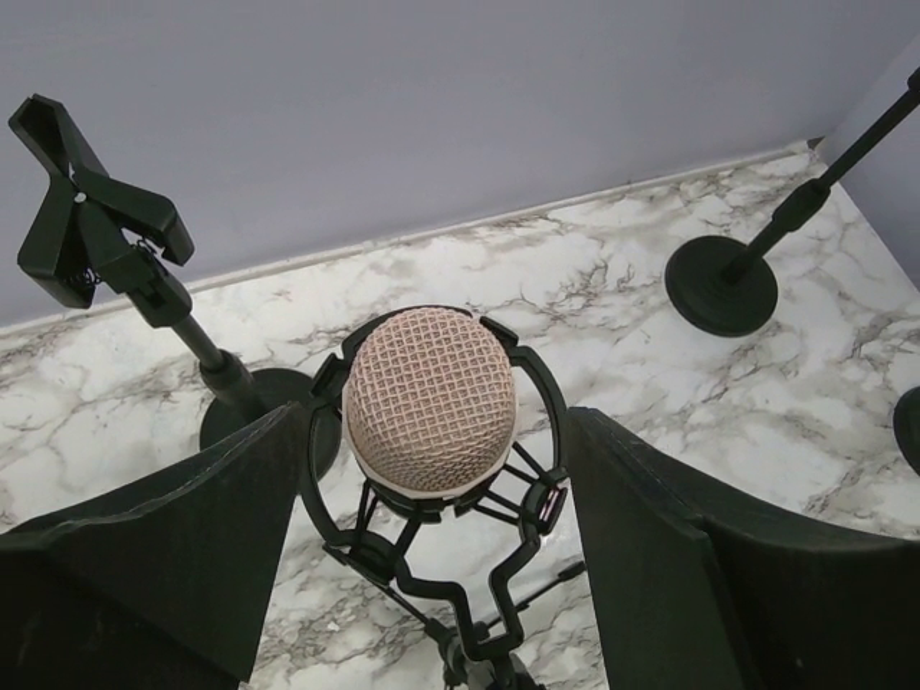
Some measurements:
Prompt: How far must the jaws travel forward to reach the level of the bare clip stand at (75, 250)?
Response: About 7 cm, forward only.

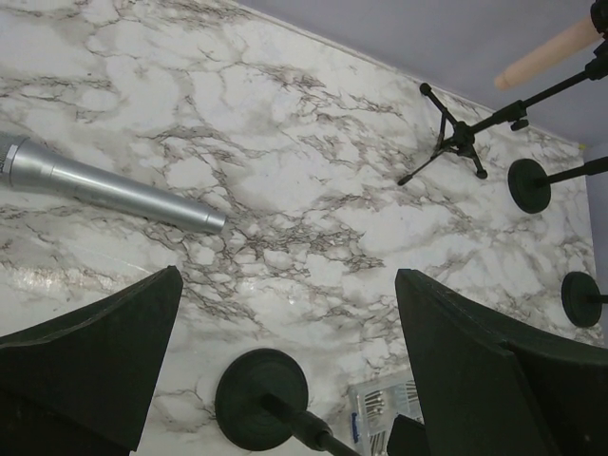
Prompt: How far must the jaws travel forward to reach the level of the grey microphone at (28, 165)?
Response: About 18 cm, forward only.

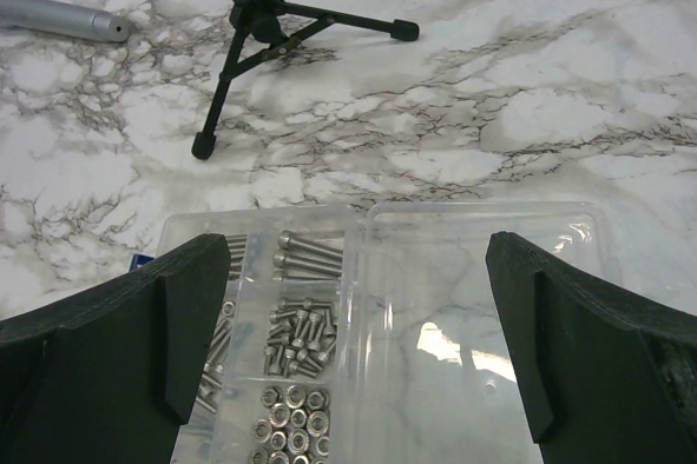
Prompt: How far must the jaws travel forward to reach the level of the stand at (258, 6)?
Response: About 24 cm, forward only.

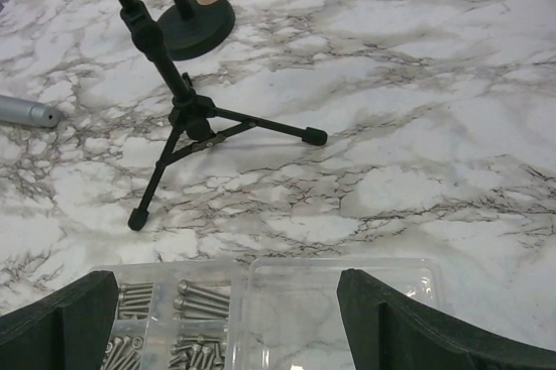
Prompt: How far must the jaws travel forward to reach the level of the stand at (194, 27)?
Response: About 42 cm, forward only.

